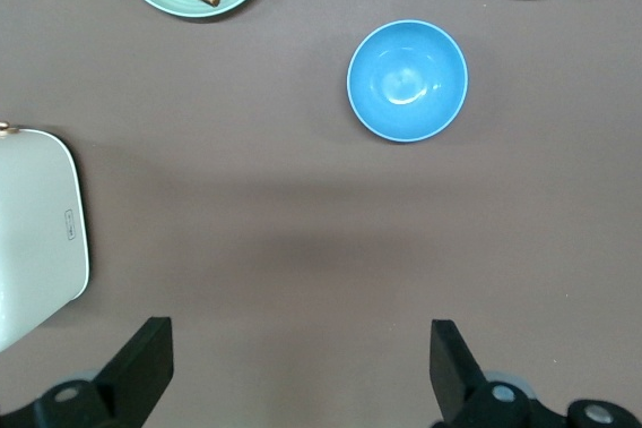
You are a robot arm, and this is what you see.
Down or up in the picture: which way must the bowl at (407, 70) go to end up at the toaster?
Down
Say right or left: which way should the toaster move to be centred horizontally in this photo?
Right
For the bowl at (407, 70) to end up at the toaster, does it shift right or left?
Left
Would the gripper's fingertips be short of the toaster after a 20cm push forward?
Yes
